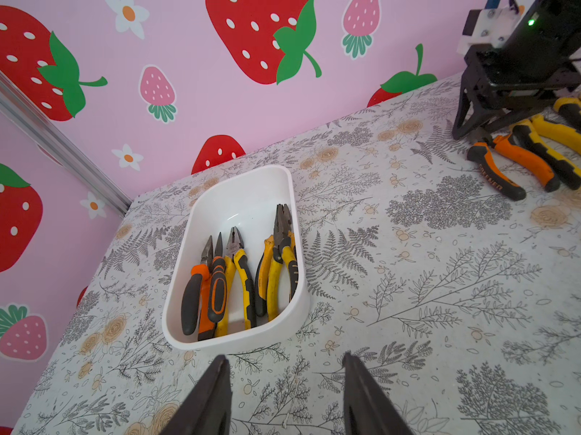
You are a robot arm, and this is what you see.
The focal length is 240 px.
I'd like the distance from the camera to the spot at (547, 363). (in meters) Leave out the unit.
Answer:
0.18
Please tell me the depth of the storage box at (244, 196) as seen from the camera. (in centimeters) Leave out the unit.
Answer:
40
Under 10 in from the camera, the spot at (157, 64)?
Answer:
no
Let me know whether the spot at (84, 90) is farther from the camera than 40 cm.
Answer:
yes
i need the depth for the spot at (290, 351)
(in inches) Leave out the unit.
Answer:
10
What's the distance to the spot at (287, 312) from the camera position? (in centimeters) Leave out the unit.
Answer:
22
